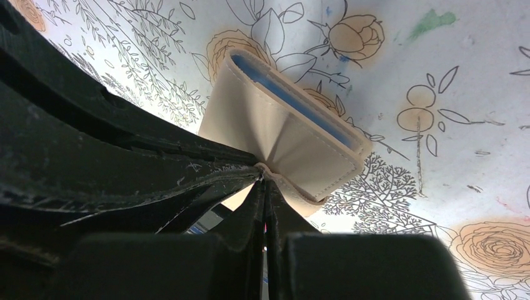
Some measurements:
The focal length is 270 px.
The card holder near (265, 119) length? A rough figure will do. Answer in a sentence.

It's about 7 centimeters long.

